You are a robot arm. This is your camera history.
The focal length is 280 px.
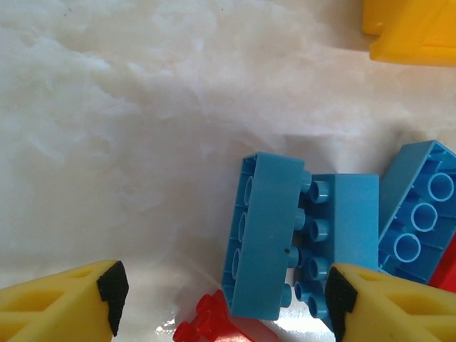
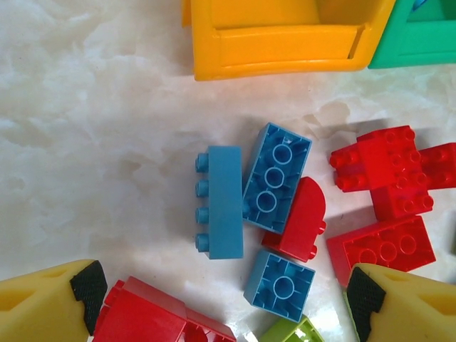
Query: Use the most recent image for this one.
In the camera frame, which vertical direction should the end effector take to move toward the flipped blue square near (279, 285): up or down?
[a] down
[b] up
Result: a
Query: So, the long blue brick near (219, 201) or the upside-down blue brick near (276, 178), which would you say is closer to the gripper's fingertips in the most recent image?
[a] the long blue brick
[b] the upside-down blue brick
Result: a
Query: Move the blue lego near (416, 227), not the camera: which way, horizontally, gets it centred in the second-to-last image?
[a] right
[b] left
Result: b
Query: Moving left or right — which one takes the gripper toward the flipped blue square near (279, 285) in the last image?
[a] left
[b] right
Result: b
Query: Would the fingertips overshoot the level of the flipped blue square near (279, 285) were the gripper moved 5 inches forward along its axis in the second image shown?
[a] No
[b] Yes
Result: b
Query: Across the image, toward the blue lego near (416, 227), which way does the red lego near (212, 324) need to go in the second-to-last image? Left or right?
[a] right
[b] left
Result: a
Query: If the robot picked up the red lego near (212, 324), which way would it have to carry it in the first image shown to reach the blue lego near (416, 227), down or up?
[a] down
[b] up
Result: b
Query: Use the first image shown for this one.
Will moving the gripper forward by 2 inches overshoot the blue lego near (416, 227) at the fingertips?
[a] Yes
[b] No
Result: a
